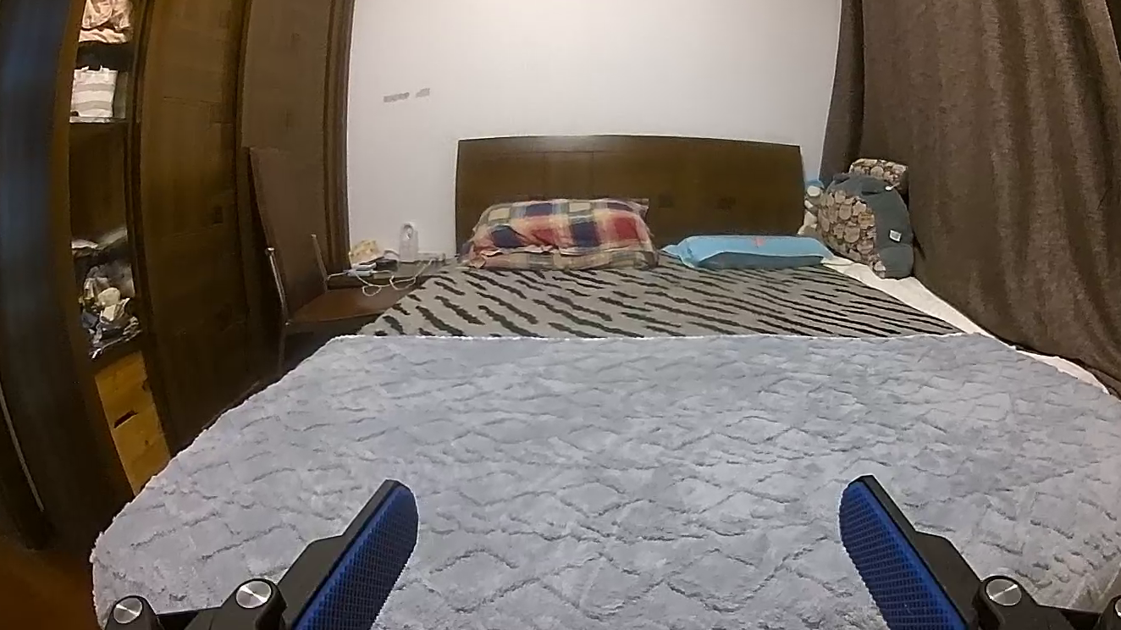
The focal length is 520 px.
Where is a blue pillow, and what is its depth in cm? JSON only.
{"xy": [704, 251], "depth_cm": 182.6}
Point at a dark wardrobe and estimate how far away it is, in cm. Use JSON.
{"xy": [214, 95], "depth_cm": 105.6}
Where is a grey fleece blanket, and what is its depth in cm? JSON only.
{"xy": [628, 604], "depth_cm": 36.0}
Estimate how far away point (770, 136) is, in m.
2.169
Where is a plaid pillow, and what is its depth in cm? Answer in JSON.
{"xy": [525, 233], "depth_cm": 176.4}
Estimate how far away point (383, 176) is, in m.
2.066
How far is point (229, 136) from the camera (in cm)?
118.2
